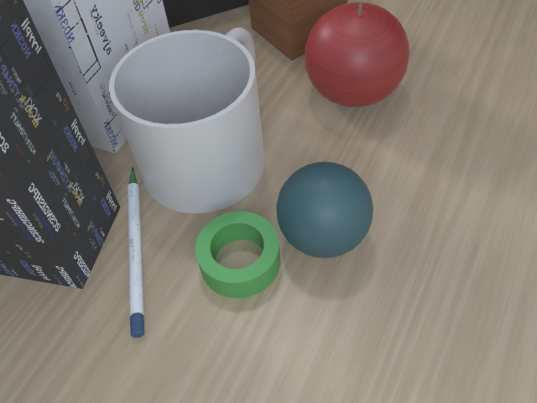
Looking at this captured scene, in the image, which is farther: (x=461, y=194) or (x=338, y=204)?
(x=461, y=194)

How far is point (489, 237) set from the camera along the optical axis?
340mm

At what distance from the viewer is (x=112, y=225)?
0.364 meters

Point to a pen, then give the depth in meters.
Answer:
[135,259], 0.338 meters

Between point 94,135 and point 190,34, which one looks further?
point 94,135

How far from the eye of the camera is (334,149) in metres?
0.391

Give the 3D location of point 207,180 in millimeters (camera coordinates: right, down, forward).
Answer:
(-37, -13, 339)

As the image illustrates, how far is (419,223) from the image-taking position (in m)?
0.349

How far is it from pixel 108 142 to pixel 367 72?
186 mm

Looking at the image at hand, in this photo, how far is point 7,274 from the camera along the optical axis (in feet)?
1.126

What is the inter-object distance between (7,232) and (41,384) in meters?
0.086

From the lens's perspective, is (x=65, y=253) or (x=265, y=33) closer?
(x=65, y=253)

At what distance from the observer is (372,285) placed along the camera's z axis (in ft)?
1.068

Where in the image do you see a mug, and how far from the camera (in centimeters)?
(189, 92), 39.0 centimeters

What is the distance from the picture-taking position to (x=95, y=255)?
0.345m

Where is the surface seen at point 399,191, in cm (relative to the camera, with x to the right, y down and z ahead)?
(8.7, -0.7, 36.6)

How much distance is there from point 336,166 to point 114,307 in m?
0.154

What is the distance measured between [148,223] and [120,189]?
38mm

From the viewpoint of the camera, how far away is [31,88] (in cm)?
26.1
